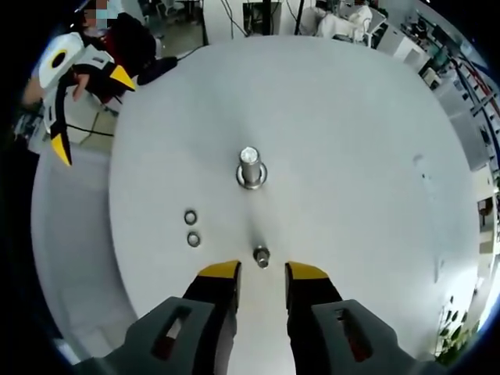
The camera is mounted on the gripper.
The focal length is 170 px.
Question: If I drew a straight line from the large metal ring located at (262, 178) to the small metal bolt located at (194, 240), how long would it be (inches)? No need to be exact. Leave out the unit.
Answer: 4

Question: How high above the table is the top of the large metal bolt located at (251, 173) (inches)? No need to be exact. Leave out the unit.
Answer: 3

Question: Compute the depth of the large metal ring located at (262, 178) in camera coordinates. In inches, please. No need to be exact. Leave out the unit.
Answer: 7

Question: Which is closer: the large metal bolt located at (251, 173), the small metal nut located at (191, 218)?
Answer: large metal bolt

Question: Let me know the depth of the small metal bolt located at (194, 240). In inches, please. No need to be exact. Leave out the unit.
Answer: 8

